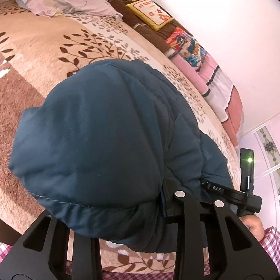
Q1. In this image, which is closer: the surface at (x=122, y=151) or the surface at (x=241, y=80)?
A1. the surface at (x=122, y=151)

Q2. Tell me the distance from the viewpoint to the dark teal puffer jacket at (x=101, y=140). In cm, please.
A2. 6.5 cm

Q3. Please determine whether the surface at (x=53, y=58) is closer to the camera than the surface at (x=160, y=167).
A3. no

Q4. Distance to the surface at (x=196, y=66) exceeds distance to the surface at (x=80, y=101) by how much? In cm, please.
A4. 80.2 cm

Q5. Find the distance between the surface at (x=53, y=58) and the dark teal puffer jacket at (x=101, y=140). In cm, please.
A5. 23.9 cm

